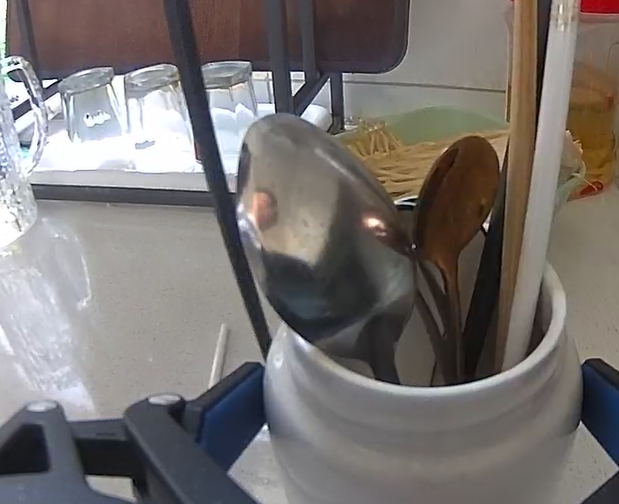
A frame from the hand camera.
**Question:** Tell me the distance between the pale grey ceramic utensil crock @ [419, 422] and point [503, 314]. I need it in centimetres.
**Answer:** 2.9 centimetres

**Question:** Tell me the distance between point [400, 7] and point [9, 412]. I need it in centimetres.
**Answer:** 36.5 centimetres

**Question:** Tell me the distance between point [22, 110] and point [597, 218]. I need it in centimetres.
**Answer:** 47.2 centimetres

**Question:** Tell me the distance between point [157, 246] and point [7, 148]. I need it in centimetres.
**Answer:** 15.0 centimetres

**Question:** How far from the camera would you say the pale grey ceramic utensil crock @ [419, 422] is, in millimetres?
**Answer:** 86 millimetres

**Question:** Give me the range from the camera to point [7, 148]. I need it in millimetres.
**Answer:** 383 millimetres

